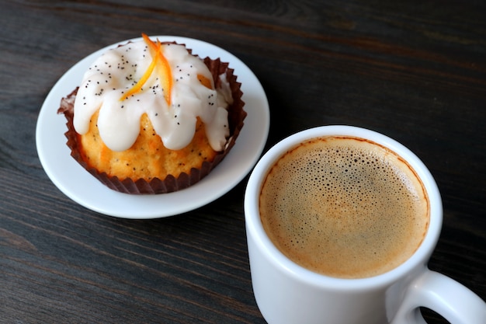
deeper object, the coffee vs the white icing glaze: The white icing glaze
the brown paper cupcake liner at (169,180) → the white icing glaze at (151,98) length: 0.044m
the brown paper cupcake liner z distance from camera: 0.421m
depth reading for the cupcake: 0.410m
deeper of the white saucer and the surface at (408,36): The surface at (408,36)
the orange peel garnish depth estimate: 0.428m
